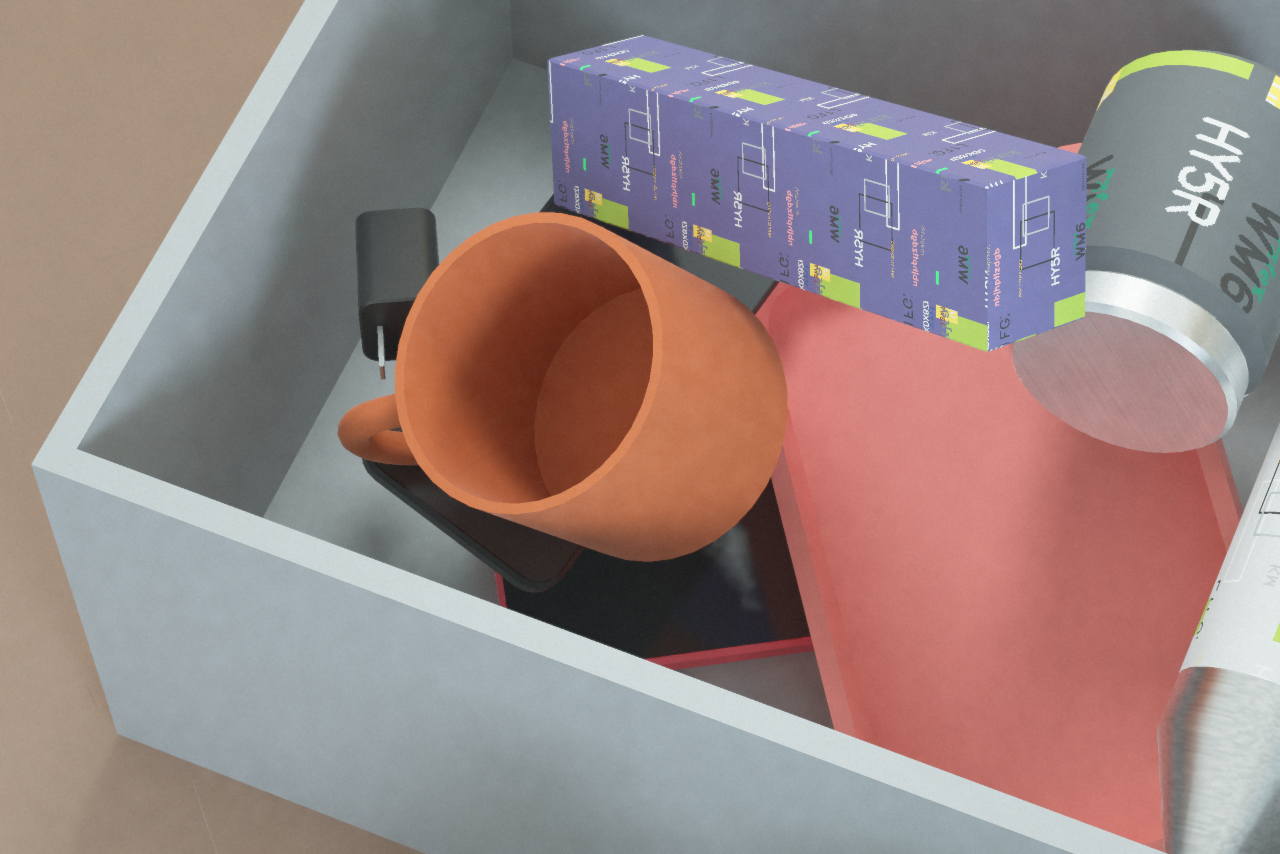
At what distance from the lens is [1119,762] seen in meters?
1.036

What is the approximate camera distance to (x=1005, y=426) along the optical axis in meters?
1.074

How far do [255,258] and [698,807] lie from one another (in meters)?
0.220

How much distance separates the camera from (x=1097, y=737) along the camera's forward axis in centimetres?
104.0

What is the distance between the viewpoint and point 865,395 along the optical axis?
1092mm

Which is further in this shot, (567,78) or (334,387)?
(334,387)

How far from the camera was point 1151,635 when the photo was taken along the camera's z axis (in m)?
1.042

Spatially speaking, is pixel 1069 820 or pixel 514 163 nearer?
pixel 1069 820

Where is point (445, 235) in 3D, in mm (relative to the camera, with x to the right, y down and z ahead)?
(-67, -66, 1178)

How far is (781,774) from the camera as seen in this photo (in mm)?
908

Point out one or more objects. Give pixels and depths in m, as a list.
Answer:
- charger [391, 274]: 1.026 m
- jar [1171, 257]: 0.959 m

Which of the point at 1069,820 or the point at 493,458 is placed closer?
the point at 1069,820

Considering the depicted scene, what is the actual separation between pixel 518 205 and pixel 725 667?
0.632 ft

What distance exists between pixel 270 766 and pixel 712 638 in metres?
0.146

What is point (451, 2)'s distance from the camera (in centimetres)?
112.6

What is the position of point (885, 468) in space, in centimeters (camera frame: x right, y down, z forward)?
(7.8, 1.3, 108.3)

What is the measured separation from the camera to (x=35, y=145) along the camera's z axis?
120.2 centimetres

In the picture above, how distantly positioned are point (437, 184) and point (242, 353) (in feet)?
0.515
